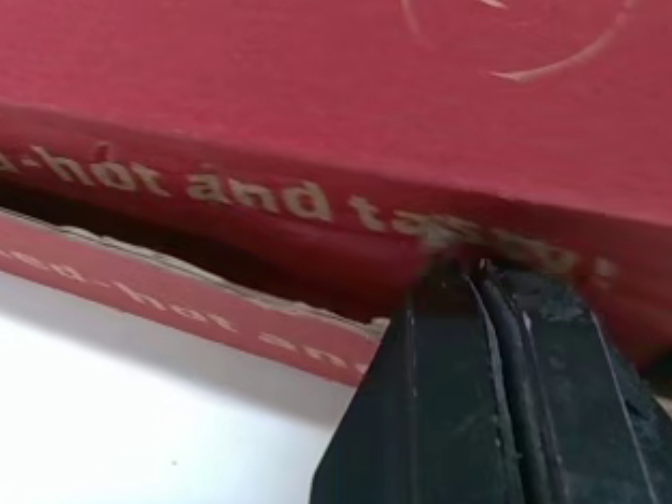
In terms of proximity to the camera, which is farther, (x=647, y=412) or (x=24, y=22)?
(x=24, y=22)

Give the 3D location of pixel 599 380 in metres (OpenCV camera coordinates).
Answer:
(0.022, 0.011, 0.071)

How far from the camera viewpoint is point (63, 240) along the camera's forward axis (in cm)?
12.7

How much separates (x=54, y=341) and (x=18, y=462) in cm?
2.2

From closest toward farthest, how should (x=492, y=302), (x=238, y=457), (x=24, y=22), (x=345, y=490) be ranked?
(x=345, y=490) < (x=492, y=302) < (x=24, y=22) < (x=238, y=457)

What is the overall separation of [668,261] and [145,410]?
0.099 metres

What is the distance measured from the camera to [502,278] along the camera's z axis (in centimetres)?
8.7

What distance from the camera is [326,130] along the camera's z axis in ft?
0.296

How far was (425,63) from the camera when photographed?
92mm

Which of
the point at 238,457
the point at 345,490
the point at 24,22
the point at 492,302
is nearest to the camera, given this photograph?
the point at 345,490

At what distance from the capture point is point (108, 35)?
105 millimetres

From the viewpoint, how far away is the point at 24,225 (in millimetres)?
127

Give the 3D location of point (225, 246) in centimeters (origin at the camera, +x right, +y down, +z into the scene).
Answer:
(-1.6, -0.1, 12.4)

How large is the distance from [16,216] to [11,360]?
0.043 m

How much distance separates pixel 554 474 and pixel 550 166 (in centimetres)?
3.2

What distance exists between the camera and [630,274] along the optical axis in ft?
0.281

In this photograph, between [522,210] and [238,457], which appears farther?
[238,457]

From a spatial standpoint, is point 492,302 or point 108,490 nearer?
point 492,302

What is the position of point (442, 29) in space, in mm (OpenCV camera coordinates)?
(12, -25, 93)

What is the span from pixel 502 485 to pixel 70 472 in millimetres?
105

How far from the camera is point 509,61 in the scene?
0.089 metres

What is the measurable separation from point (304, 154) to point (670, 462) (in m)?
0.047

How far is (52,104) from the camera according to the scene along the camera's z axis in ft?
0.334
